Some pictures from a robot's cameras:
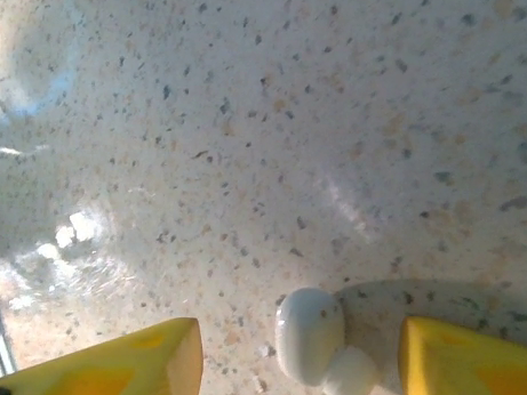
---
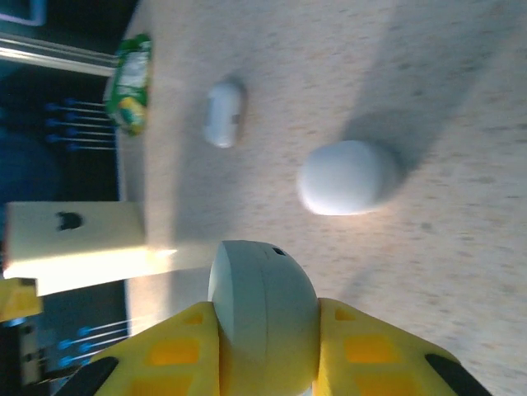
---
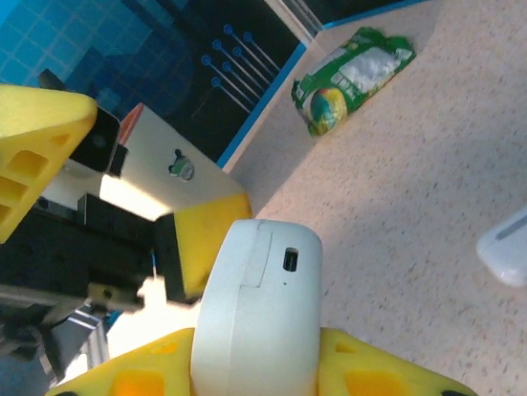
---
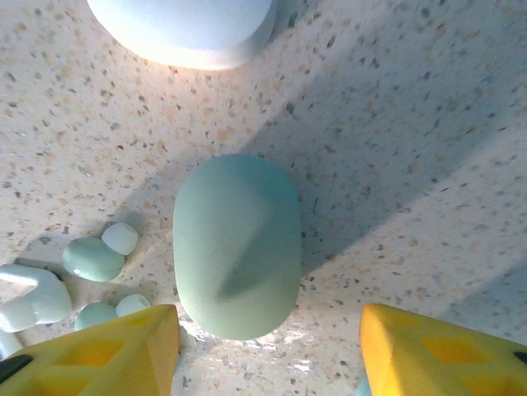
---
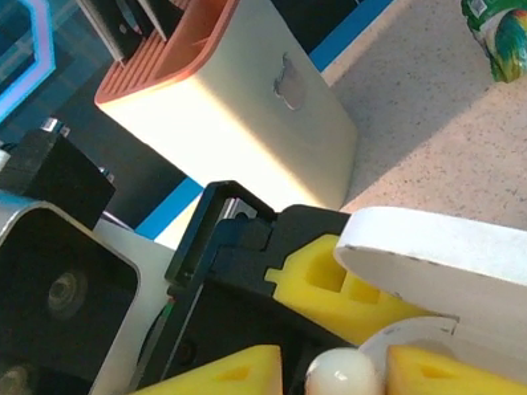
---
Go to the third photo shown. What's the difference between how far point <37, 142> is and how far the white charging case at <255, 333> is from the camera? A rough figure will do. 6 cm.
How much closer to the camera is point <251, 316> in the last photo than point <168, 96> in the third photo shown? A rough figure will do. 55 cm.
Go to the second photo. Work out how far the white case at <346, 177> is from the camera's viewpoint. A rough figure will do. 17 cm.
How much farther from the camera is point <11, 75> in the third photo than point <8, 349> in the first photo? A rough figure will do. 32 cm.
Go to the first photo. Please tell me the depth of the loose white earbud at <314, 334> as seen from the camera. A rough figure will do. 10 cm.
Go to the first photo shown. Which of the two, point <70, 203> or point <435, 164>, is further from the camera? Point <70, 203>.
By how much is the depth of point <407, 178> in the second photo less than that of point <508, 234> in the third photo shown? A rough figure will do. 8 cm.
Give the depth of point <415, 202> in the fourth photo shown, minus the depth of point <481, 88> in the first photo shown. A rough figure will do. 4 cm.
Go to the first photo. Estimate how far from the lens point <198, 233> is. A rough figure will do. 14 cm.
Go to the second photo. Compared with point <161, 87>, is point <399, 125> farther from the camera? No.
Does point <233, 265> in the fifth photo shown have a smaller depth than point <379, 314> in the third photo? Yes.
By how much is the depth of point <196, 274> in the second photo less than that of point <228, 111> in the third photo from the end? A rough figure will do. 36 cm.
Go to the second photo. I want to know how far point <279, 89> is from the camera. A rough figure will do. 25 cm.
